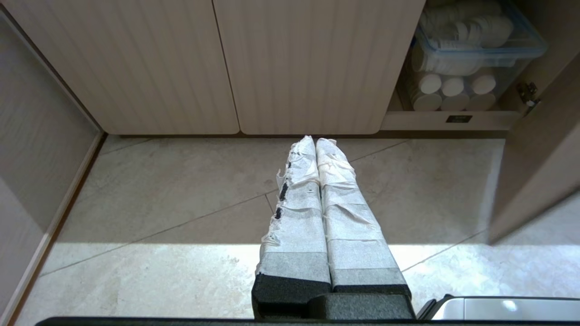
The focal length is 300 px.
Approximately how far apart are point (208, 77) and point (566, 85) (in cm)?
88.9

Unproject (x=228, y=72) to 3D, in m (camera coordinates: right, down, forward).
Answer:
(-0.155, -0.237, 0.733)

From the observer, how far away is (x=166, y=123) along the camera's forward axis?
89.0 cm

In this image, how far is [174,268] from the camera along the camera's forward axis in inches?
29.18

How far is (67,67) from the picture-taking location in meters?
0.719

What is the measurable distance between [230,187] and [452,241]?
0.631 m

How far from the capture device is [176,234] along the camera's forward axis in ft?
2.608

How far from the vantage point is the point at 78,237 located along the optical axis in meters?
0.790

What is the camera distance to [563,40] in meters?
0.725

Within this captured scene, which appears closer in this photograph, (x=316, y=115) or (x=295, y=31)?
(x=295, y=31)

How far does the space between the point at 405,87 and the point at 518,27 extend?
1.066 ft

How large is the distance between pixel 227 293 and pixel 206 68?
1.798 ft

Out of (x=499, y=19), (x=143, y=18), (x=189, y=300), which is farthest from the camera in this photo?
(x=499, y=19)

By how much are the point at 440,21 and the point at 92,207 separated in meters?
1.143

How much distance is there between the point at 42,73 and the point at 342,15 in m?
0.759

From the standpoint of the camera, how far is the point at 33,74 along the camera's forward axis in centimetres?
72.2

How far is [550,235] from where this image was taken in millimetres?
777

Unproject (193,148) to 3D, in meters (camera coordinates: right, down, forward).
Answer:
(-0.321, -0.062, 0.968)

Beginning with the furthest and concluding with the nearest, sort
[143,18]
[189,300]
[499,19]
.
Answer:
[499,19] → [189,300] → [143,18]

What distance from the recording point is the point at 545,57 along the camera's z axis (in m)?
0.776

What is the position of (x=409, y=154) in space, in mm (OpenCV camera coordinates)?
(381, -44, 945)

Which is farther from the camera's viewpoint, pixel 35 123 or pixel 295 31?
pixel 35 123

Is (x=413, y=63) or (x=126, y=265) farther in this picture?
(x=413, y=63)
